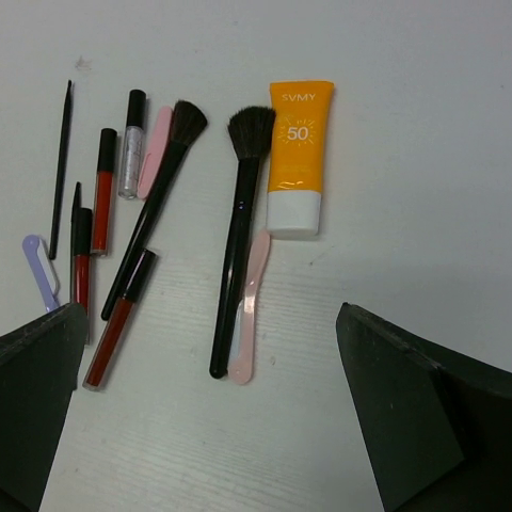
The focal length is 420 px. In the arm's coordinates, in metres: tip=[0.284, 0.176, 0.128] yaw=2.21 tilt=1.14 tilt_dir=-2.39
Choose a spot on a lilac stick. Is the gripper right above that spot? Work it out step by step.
Lilac stick: at (42, 272)
Where the gripper would land: (262, 339)
Gap right in the picture ≈ -0.167 m
Gap up in the picture ≈ 0.054 m
Picture right, in the arm's axes = (cos(yaw), sin(yaw)) = (cos(2.21), sin(2.21)) = (-0.597, 0.803)
Picture up, in the arm's axes = (-sin(yaw), cos(yaw)) = (-0.803, -0.597)
Move = gap right × picture right + gap up × picture up = -0.167 × (-0.597, 0.803) + 0.054 × (-0.803, -0.597) = (0.056, -0.166) m
Target = tip + move = (0.284, 0.176) + (0.056, -0.166) = (0.340, 0.010) m
Distance to move = √(0.056² + (-0.166)²) = 0.175 m
Lined up (within 0.02 m)? 0.175 ≥ 0.02, so no
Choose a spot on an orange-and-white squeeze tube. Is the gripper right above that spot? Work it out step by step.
Orange-and-white squeeze tube: at (298, 155)
Where the gripper would land: (262, 339)
Gap right in the picture ≈ 0.031 m
Gap up in the picture ≈ 0.117 m
Picture right, in the arm's axes = (cos(yaw), sin(yaw)) = (cos(2.21), sin(2.21)) = (-0.597, 0.803)
Picture up, in the arm's axes = (-sin(yaw), cos(yaw)) = (-0.803, -0.597)
Move = gap right × picture right + gap up × picture up = 0.031 × (-0.597, 0.803) + 0.117 × (-0.803, -0.597) = (-0.112, -0.045) m
Target = tip + move = (0.284, 0.176) + (-0.112, -0.045) = (0.172, 0.131) m
Distance to move = √((-0.112)² + (-0.045)²) = 0.121 m
Lined up (within 0.02 m)? 0.121 ≥ 0.02, so no
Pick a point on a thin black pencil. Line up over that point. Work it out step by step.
Thin black pencil: at (60, 171)
Where the gripper would land: (262, 339)
Gap right in the picture ≈ -0.160 m
Gap up in the picture ≈ 0.139 m
Picture right, in the arm's axes = (cos(yaw), sin(yaw)) = (cos(2.21), sin(2.21)) = (-0.597, 0.803)
Picture up, in the arm's axes = (-sin(yaw), cos(yaw)) = (-0.803, -0.597)
Move = gap right × picture right + gap up × picture up = -0.160 × (-0.597, 0.803) + 0.139 × (-0.803, -0.597) = (-0.016, -0.211) m
Target = tip + move = (0.284, 0.176) + (-0.016, -0.211) = (0.268, -0.035) m
Distance to move = √((-0.016)² + (-0.211)²) = 0.212 m
Already lined up (within 0.02 m)? 0.212 ≥ 0.02, so no
